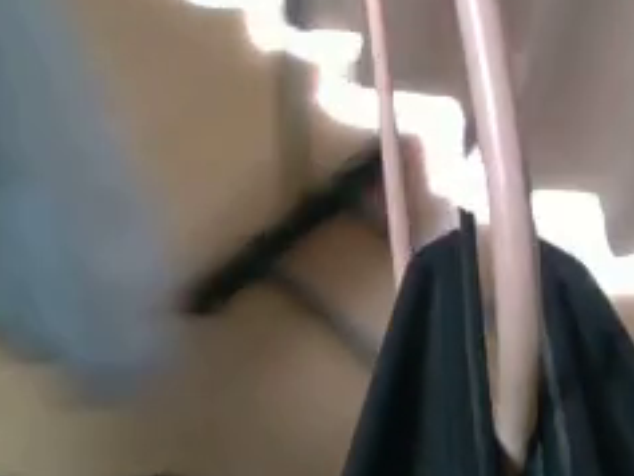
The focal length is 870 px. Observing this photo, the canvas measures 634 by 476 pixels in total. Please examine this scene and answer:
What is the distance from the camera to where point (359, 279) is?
1.169 meters

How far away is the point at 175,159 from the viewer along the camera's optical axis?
123.2 cm

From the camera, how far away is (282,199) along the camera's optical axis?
1.200 metres

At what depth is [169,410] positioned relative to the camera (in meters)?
1.100

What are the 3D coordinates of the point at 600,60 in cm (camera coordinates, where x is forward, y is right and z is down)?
(93.6, 30.9, -19.4)

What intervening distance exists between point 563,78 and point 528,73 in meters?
0.045

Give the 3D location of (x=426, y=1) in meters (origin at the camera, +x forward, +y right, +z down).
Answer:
(1.032, 0.130, -0.275)

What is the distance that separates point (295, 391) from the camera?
1.101 m

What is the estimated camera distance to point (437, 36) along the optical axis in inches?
42.19

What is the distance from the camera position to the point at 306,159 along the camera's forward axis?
4.038 ft

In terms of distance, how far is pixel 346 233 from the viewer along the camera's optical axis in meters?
1.203

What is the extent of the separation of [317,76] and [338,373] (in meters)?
0.433

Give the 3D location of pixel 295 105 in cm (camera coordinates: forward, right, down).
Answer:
(125.3, -2.7, -18.3)

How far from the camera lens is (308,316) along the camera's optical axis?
1148 millimetres
